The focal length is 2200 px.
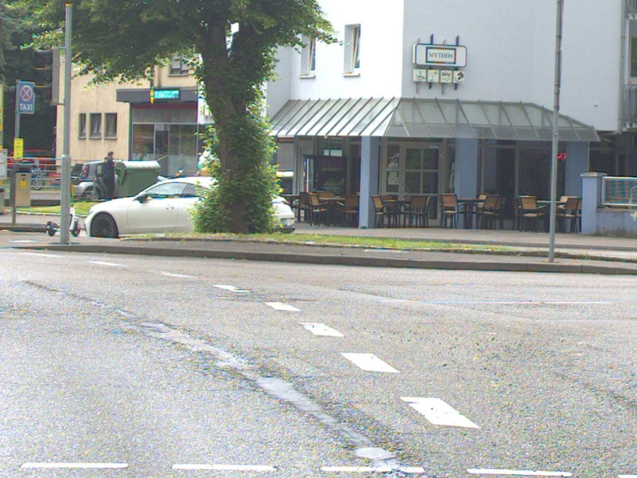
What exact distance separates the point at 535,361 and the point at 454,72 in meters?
40.0

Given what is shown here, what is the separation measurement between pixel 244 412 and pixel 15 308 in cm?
821

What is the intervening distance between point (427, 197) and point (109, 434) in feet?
151

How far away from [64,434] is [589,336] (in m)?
8.71

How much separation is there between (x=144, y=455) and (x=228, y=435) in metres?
0.92

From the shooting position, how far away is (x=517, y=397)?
14079 millimetres

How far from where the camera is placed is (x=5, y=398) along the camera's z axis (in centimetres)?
1334

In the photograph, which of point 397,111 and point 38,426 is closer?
point 38,426

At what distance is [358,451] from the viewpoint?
37.0 feet

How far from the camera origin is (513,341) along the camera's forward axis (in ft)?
61.3

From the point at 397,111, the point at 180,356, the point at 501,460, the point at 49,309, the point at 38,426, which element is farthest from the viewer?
the point at 397,111

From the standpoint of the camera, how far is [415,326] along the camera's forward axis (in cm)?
2011

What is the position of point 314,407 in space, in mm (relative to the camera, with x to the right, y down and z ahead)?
(-26, 1011, 13361)

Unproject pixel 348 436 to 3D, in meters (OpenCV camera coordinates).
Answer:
(0.16, 1.07, 12.06)

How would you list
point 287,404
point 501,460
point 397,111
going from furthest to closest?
point 397,111 → point 287,404 → point 501,460

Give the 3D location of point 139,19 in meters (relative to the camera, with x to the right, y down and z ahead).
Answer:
(-3.17, -3.85, 38.89)

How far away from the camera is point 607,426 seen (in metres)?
12.8

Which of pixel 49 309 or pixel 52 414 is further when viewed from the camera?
pixel 49 309

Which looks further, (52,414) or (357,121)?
(357,121)

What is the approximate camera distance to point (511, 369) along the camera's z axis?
16.0 meters

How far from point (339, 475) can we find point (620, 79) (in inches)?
1913

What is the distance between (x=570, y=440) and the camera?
12.1 meters

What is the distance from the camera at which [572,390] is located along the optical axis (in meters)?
14.7
